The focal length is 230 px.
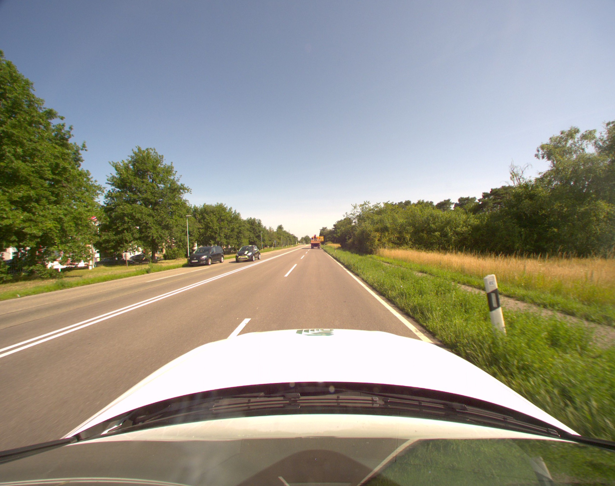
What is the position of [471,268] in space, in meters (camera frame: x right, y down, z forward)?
(6.58, 1.08, 9.49)

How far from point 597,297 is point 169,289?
1187 cm

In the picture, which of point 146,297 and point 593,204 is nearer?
point 146,297

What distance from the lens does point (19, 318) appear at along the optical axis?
17.8 ft

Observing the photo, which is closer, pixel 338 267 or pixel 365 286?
pixel 365 286

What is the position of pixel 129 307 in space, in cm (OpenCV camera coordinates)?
(-450, 161, 568)

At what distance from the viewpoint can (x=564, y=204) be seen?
16471 mm

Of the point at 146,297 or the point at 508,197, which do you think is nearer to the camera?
the point at 146,297

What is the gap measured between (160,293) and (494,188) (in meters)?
91.7

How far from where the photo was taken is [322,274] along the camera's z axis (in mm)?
10906

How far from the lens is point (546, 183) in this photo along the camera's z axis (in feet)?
60.9

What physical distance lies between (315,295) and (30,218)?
57.0 ft

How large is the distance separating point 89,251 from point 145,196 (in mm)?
11566

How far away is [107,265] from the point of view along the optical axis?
26.2 meters

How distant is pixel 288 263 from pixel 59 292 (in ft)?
39.2

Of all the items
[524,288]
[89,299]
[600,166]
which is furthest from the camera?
[600,166]

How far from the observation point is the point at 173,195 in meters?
27.8

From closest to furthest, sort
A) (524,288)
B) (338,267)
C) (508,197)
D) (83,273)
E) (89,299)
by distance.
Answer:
1. (524,288)
2. (89,299)
3. (338,267)
4. (83,273)
5. (508,197)

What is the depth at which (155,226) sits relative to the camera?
83.4 ft

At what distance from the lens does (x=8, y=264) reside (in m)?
14.1

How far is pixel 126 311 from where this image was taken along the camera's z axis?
17.5 ft

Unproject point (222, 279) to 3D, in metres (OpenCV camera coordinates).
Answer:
(-3.94, 1.63, 10.13)

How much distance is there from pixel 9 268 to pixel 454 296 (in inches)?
859
